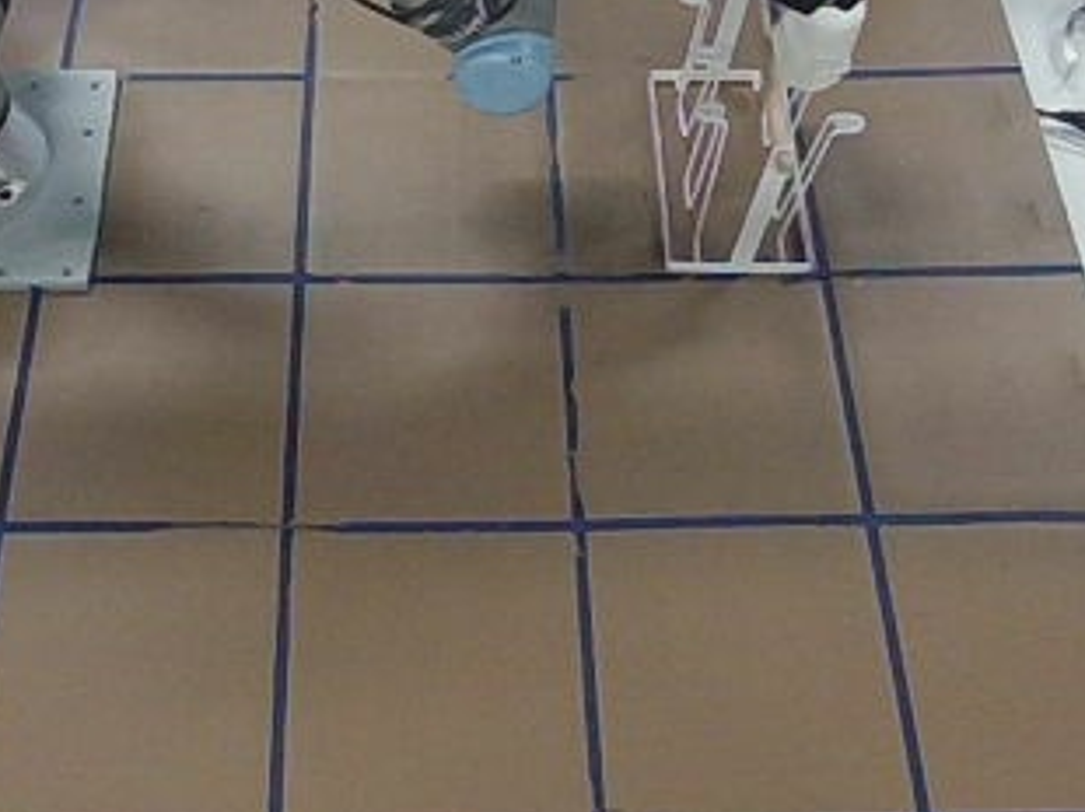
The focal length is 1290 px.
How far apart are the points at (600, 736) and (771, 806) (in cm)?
13.3
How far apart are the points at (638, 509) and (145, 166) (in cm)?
57.1
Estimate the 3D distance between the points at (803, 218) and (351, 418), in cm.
46.0
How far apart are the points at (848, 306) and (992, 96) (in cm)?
29.8
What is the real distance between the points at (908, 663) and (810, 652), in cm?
7.5
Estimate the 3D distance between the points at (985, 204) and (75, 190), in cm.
85.6
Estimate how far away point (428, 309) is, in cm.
116.3
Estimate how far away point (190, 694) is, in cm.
99.6
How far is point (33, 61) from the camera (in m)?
1.300
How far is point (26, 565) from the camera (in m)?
1.050
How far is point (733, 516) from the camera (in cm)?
106.1
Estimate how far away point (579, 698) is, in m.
0.990
